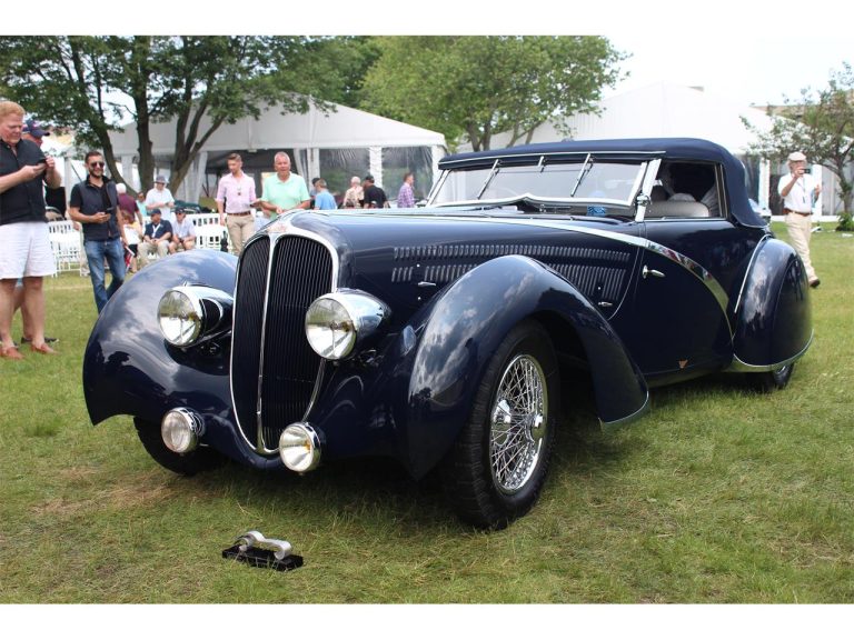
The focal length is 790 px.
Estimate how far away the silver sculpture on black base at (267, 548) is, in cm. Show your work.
Edges: (232, 543), (303, 564)
Actual span ≈ 27.4 cm
Span in pixels = sqrt((303 - 232)^2 + (564 - 543)^2) = 74 px
Depth = focal length * actual span / span in pixels = 790 * 27.4 / 74 = 292.5 cm
